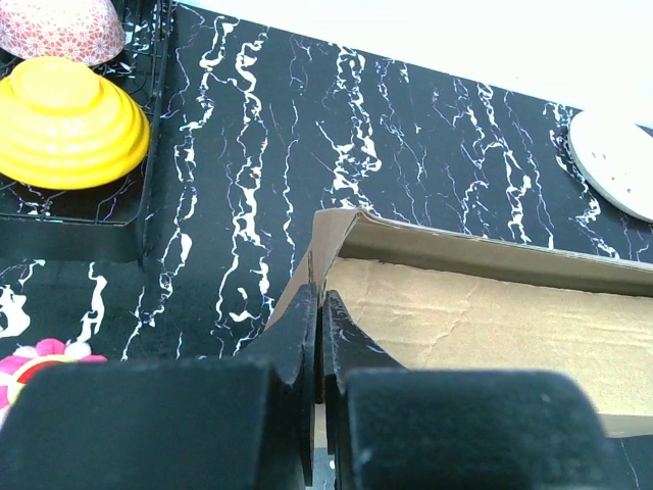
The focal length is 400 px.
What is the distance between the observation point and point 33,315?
0.280 m

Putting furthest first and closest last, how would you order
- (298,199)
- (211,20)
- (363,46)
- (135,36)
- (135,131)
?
(363,46) > (211,20) > (135,36) > (298,199) > (135,131)

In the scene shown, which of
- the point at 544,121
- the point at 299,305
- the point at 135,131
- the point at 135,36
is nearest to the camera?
the point at 299,305

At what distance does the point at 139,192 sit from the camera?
1.145 ft

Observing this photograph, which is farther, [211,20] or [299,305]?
[211,20]

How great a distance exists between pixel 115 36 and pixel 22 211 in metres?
0.195

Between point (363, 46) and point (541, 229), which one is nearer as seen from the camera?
point (541, 229)

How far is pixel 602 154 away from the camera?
57.8 centimetres

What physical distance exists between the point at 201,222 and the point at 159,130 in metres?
0.112

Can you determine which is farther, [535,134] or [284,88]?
[535,134]

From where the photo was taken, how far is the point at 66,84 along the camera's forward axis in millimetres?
292

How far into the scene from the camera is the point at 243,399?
0.032 m

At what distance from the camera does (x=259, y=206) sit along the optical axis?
0.378 metres

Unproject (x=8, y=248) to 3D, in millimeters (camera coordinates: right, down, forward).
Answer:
(-210, 0, 259)

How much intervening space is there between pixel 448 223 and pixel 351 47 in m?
0.288

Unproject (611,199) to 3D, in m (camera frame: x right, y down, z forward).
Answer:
(0.384, -0.067, 0.533)

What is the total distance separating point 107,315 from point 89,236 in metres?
0.071

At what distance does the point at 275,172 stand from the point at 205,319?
0.166 meters

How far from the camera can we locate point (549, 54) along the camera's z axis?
0.593 meters

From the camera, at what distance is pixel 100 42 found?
36.8 centimetres

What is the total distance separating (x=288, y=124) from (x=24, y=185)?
0.251m

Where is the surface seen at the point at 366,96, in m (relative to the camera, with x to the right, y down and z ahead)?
(0.049, -0.193, 0.502)

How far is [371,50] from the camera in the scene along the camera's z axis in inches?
21.71
